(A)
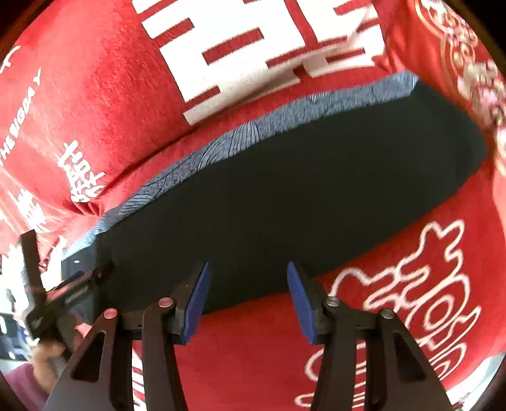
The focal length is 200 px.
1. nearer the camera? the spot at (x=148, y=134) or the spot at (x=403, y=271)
the spot at (x=403, y=271)
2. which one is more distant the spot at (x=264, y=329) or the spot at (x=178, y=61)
the spot at (x=178, y=61)
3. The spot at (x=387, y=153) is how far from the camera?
0.133 m
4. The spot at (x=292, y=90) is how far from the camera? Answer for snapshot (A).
0.217 m
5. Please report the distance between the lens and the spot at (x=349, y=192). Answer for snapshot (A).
0.141 m
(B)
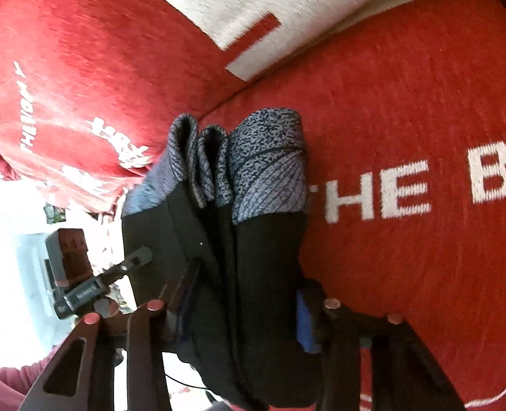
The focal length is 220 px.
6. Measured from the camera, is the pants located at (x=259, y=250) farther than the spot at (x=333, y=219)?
no
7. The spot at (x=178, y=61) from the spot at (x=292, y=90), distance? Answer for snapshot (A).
0.153 m
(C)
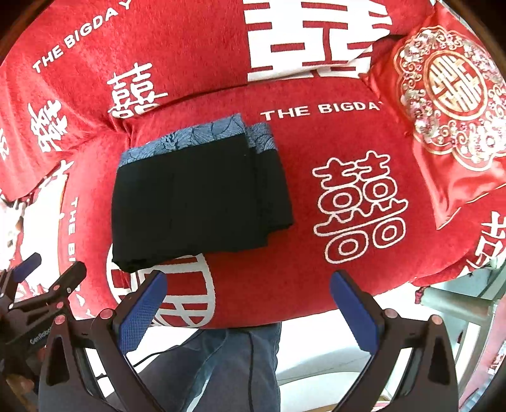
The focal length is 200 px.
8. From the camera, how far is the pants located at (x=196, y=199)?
0.255 m
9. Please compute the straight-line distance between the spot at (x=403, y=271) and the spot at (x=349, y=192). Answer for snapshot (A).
0.079 m
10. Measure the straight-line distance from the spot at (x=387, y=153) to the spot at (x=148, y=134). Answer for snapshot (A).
0.288 m
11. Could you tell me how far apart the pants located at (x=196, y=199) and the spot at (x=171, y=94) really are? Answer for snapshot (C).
0.286 m
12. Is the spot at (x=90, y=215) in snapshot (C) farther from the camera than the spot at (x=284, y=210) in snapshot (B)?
yes
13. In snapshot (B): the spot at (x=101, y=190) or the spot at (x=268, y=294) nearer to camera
the spot at (x=268, y=294)
